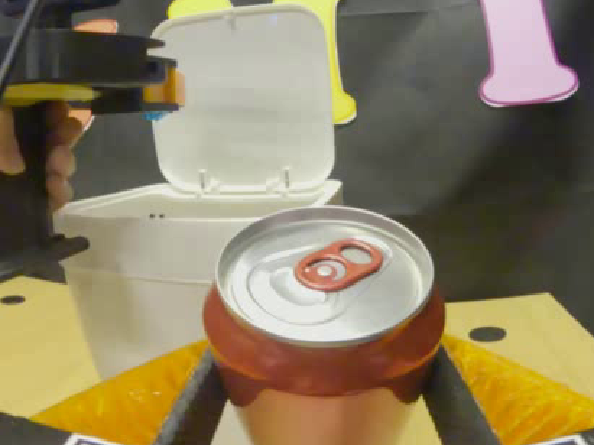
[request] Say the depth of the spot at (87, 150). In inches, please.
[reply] 34.3 inches
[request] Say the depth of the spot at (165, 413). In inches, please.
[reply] 4.1 inches
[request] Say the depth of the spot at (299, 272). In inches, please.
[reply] 4.7 inches
